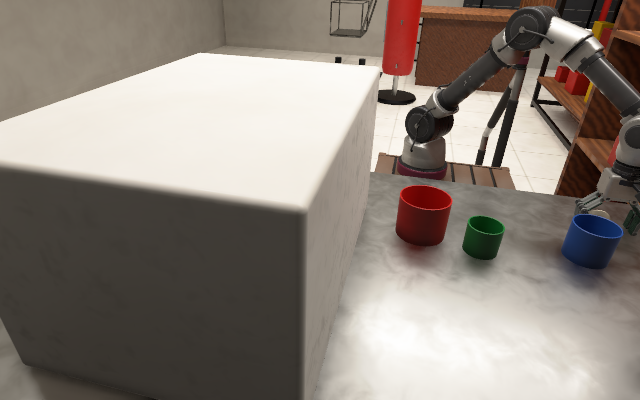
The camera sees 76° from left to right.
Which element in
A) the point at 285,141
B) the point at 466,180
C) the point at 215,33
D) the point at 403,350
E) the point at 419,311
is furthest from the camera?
the point at 215,33

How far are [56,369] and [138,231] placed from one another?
1.137ft

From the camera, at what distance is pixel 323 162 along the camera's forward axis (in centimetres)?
45.2

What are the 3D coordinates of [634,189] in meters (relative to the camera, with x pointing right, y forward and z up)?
(0.716, 0.925, 0.024)

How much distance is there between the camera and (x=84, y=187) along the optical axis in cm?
41.4

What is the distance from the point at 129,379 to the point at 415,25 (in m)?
5.11

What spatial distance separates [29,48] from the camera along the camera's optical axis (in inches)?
172.86

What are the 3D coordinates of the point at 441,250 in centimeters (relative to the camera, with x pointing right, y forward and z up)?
(27.5, 92.0, -11.4)

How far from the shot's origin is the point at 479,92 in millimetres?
5926

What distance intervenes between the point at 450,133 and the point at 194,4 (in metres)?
5.55

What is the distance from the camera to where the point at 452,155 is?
151.58 inches

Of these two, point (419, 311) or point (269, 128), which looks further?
point (419, 311)

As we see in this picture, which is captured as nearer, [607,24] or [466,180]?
[466,180]

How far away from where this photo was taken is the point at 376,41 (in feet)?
26.23

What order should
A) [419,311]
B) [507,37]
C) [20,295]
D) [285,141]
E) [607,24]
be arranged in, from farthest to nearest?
1. [607,24]
2. [507,37]
3. [419,311]
4. [20,295]
5. [285,141]

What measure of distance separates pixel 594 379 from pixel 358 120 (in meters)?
0.55

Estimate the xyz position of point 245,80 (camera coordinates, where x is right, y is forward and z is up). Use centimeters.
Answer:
(-14.0, 76.3, 22.4)

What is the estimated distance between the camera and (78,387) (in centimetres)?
59.9

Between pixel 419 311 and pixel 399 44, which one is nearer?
pixel 419 311

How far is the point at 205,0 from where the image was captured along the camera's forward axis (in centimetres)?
774.2

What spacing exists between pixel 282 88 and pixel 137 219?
1.283ft

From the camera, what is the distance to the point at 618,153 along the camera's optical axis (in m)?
0.93

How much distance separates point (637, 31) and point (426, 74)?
4.68 meters
